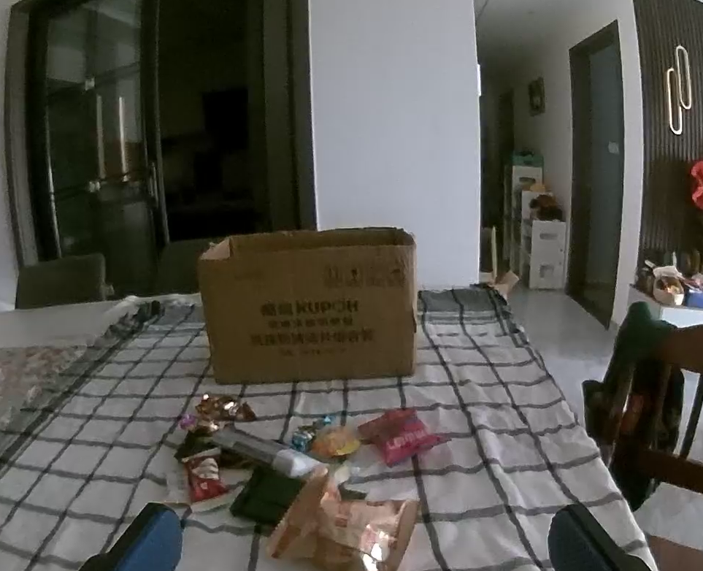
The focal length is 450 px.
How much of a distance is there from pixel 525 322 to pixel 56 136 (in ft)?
9.731

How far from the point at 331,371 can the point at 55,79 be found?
2212mm

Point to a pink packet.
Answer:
(400,435)

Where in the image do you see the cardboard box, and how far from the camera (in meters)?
[311,307], 0.476 meters

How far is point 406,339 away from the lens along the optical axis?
0.488 metres

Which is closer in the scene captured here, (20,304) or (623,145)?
(20,304)

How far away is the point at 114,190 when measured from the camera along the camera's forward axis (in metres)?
1.849

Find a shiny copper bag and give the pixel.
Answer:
[350,529]

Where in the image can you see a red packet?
(204, 480)

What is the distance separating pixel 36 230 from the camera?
1.887 m

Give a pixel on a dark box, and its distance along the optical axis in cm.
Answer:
(271, 493), 29.8 cm

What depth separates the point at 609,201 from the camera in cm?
280.0

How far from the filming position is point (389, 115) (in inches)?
61.00

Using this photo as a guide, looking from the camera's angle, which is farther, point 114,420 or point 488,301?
point 488,301

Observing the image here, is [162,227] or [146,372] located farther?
[162,227]

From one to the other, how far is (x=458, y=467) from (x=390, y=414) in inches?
3.54

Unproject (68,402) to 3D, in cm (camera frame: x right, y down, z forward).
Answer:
(-36.2, 13.1, 47.7)

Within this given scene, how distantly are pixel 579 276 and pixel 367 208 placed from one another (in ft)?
8.226

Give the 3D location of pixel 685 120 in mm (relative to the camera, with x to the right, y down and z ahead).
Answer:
(1905, -1085, 1986)

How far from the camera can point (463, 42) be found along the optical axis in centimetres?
145.6

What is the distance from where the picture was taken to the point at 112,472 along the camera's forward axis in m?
0.337

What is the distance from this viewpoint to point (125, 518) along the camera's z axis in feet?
0.918
